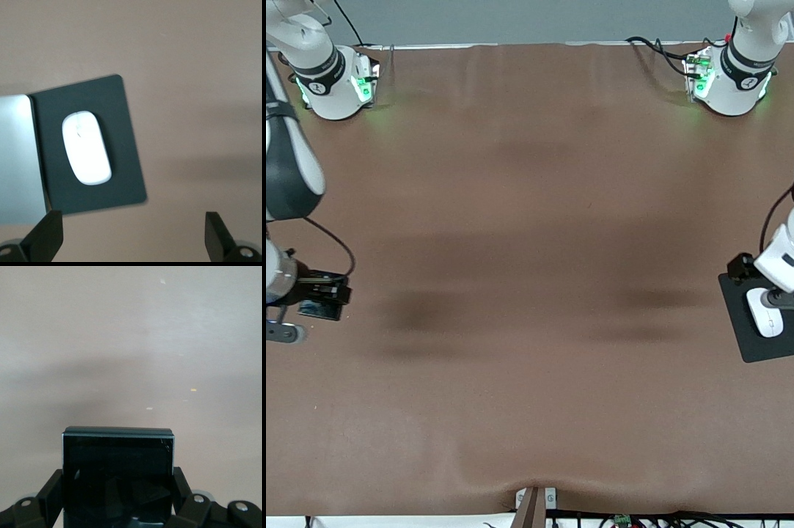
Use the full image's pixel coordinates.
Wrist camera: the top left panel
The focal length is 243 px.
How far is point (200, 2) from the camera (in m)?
0.344
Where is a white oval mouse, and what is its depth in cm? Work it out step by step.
Location: (86, 148)
Edge pixels: (75, 112), (96, 184)
Size in pixels = √((96 - 75)² + (184 - 112)²) = 75 px
Actual size ≈ 11.6 cm
Depth = focal length · actual size / size in pixels = 243 · 11.6 / 75 = 37.6 cm
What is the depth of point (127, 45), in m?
0.359
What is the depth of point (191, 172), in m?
0.377
